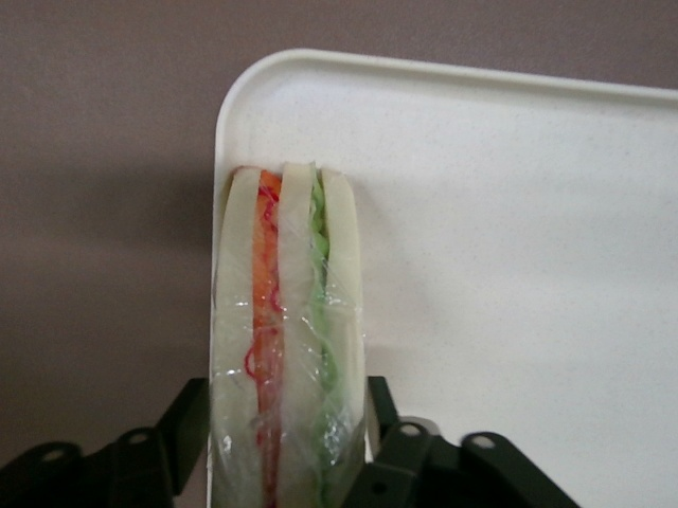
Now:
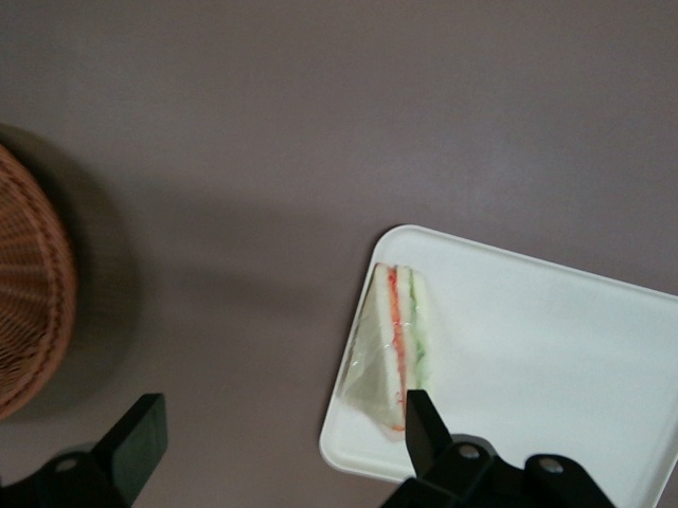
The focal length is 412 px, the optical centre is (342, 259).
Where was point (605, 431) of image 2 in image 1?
out of view
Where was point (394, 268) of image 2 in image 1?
[278, 172]
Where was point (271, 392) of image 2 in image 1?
hidden
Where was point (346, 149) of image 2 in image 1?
out of view
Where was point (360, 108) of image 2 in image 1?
out of view
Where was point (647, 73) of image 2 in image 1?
out of view
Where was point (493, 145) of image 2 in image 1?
out of view
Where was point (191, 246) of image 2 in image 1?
out of view
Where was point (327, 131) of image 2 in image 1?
out of view
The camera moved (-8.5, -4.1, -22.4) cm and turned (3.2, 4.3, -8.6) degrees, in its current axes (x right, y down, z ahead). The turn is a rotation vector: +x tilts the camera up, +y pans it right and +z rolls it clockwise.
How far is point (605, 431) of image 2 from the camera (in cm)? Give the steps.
Match in image 1: out of view, so can't triangulate
Estimated depth ≈ 43.5 cm
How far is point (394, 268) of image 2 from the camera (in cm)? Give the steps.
Match in image 1: (278, 172)
Lens distortion: small
Corrected for the turn = (278, 172) rotated by (-3.2, -4.3, 8.6) degrees = (259, 184)
Disparity in x = 259 - 394 = -135 px
Pixels from centre = 259 - 342 = -83 px
Depth = (focal length * move right - pixels from centre * move ahead) / disparity = (412 * (-8.5) - (-83) * (-22.4)) / (-135) = (-3502 - 1859.2) / (-135) = -5361.2 / (-135) = 39.7 cm
